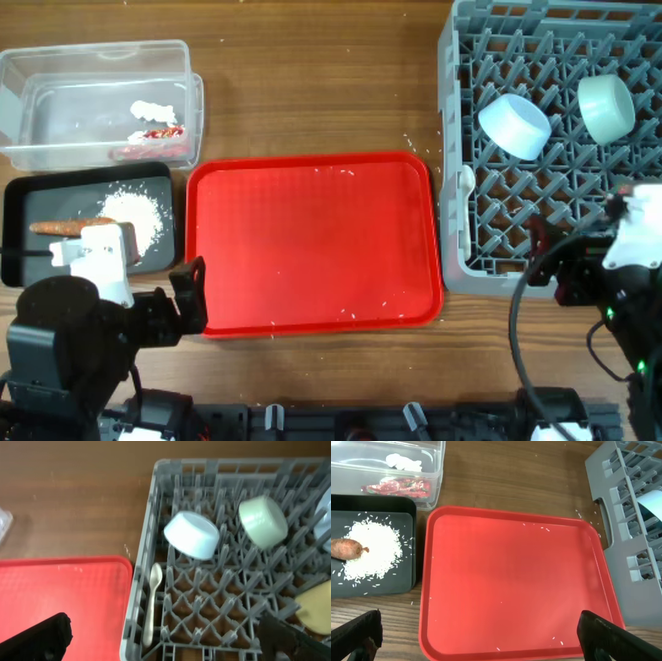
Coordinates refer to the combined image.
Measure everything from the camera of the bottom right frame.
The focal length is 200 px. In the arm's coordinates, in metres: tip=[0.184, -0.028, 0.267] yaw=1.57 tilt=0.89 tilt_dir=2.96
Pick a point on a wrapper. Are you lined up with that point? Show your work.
Wrapper: at (396, 486)
Where the gripper would land if it went straight down: (444, 633)
Offset right in the picture: about -0.110 m
Offset up in the picture: about 0.248 m
Picture right, in the arm's axes = (cos(yaw), sin(yaw)) = (cos(1.57), sin(1.57)) = (0.001, 1.000)
Picture up, in the arm's axes = (-sin(yaw), cos(yaw)) = (-1.000, 0.001)
Move = offset right * picture right + offset up * picture up = -0.110 * (0.001, 1.000) + 0.248 * (-1.000, 0.001) = (-0.248, -0.110) m
Target = tip + move = (0.184, -0.028) + (-0.248, -0.110) = (-0.064, -0.138) m
Length of the move = sqrt((-0.248)^2 + (-0.110)^2) = 0.271 m
Lined up (within 0.02 m)? 0.271 >= 0.02, so no
